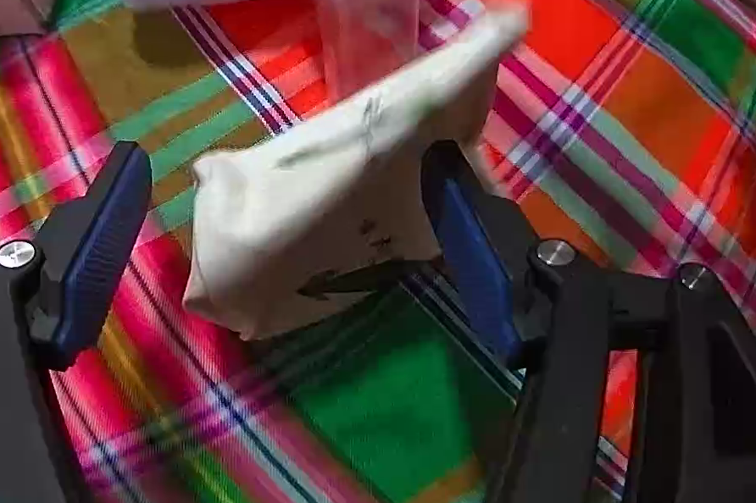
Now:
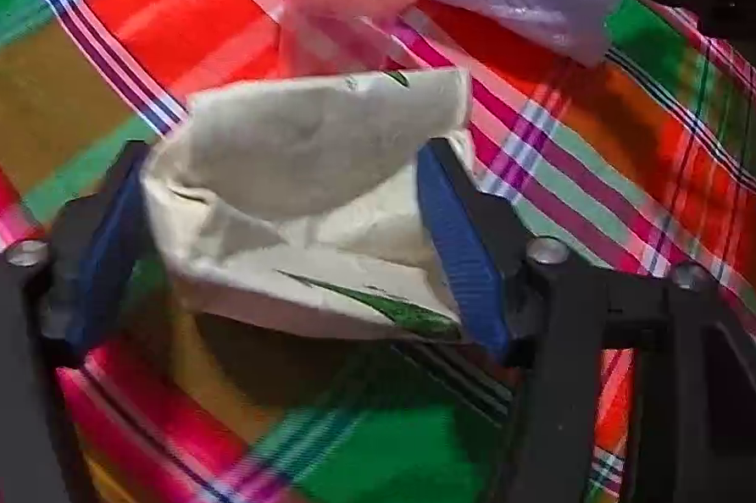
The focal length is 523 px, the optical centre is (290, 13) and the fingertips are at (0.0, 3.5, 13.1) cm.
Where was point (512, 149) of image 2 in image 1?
[547, 126]
